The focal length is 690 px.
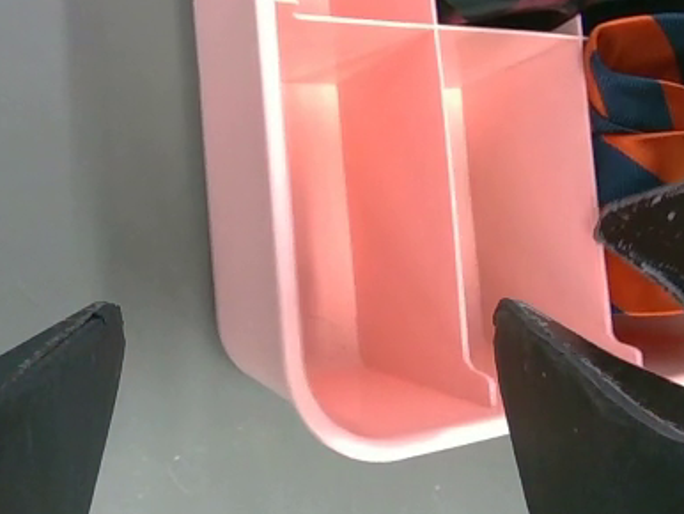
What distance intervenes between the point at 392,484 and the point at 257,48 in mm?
183

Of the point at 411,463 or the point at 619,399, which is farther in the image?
the point at 411,463

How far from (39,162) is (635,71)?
207 mm

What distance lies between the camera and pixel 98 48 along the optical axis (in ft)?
0.756

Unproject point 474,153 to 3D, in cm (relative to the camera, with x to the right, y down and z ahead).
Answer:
(5.5, -4.3, 29.3)

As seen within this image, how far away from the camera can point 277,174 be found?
0.530ft

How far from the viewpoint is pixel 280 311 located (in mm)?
161

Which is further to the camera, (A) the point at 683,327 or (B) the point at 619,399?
(A) the point at 683,327

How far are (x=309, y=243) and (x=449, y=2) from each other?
0.101 metres

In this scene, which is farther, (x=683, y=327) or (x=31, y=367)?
(x=683, y=327)

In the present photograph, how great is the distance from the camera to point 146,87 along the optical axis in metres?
0.237

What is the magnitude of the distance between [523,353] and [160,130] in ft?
0.521

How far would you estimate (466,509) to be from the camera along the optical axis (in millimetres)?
290

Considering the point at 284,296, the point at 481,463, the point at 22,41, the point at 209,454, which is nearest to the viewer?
the point at 284,296

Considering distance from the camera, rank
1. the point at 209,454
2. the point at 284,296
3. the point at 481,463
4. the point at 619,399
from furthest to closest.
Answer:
the point at 481,463, the point at 209,454, the point at 284,296, the point at 619,399

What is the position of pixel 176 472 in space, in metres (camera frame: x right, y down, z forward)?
(-0.058, 0.075, 0.237)

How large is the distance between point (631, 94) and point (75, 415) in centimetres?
20.5

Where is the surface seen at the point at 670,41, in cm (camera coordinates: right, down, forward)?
(11.4, -7.5, 24.1)

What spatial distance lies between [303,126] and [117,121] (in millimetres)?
71

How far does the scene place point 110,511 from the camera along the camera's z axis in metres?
0.226

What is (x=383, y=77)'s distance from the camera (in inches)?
9.39

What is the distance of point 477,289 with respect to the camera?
297 millimetres

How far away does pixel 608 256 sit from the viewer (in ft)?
0.810
